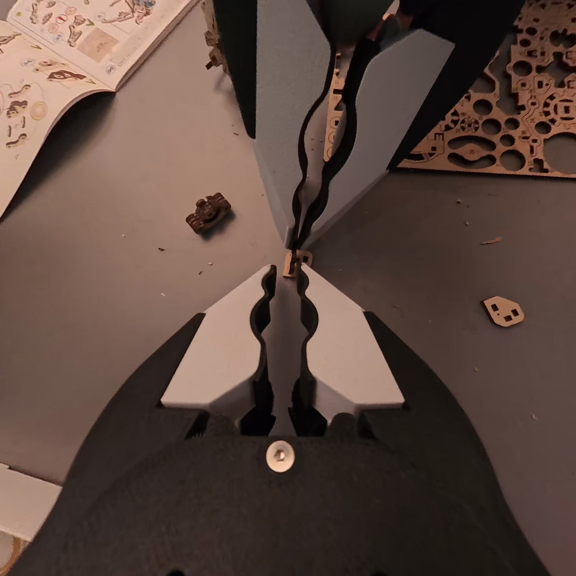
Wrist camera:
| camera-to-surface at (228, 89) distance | 19.5 cm. |
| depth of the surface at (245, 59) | 8.2 cm. |
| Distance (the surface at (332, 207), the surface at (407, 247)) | 7.4 cm. |
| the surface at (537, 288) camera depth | 15.4 cm. |
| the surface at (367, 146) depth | 10.1 cm. |
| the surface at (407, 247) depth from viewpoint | 16.5 cm. |
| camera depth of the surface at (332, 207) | 12.1 cm. |
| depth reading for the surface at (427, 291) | 15.9 cm. |
